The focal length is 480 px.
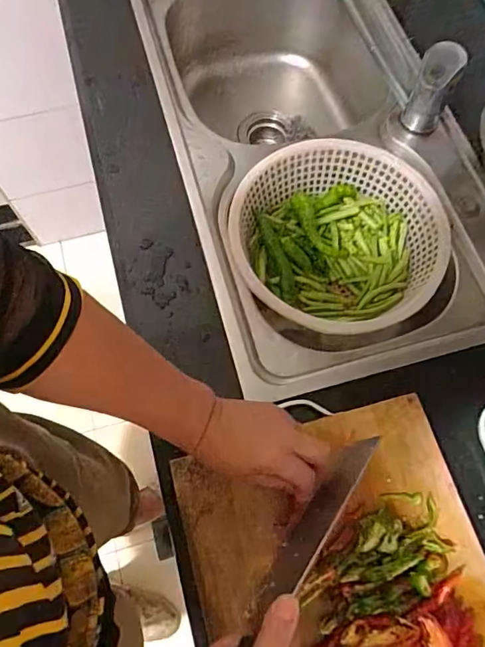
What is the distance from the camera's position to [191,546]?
17.92 inches

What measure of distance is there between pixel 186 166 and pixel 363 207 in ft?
0.82

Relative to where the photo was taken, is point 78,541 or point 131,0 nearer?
point 78,541

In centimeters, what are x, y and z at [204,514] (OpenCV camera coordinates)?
(-3.6, 18.3, 45.9)

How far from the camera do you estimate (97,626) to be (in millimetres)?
369

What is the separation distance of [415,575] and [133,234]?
0.47 metres

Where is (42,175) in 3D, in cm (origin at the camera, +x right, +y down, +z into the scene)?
(-49.4, -36.5, 118.0)

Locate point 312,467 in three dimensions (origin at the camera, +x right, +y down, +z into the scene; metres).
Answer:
(0.061, 0.126, 0.419)

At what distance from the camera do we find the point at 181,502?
46.7cm

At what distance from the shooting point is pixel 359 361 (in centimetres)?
52.7

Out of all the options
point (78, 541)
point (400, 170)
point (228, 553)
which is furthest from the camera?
point (400, 170)

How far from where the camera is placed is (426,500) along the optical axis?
1.501ft

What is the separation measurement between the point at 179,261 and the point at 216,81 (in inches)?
20.27

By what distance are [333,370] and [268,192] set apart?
0.28 m

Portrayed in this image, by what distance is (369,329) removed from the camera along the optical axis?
55.4cm

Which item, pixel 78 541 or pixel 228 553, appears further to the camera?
pixel 228 553

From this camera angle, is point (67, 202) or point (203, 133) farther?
point (67, 202)

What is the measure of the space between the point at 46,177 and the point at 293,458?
1051 mm

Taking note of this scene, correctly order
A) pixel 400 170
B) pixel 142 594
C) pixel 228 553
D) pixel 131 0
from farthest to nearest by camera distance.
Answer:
pixel 142 594 → pixel 131 0 → pixel 400 170 → pixel 228 553

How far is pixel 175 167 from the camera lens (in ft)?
2.04

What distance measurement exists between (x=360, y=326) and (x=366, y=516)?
0.21 m

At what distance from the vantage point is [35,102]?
1025 millimetres

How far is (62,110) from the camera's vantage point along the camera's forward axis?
103.2 centimetres
